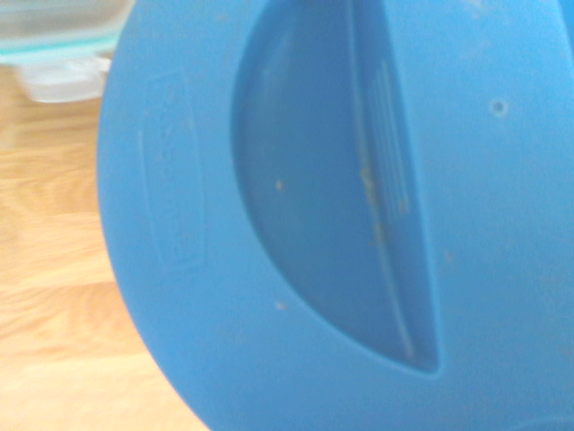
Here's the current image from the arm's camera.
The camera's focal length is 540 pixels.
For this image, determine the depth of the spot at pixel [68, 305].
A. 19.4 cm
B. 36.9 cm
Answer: B. 36.9 cm
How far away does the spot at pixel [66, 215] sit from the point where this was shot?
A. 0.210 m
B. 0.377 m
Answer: B. 0.377 m
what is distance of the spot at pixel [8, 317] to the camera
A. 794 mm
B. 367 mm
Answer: B. 367 mm
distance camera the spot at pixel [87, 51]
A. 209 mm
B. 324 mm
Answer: B. 324 mm
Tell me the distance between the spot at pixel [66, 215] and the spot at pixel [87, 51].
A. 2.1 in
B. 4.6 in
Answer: B. 4.6 in
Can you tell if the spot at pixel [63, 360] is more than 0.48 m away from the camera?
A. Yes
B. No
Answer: B. No
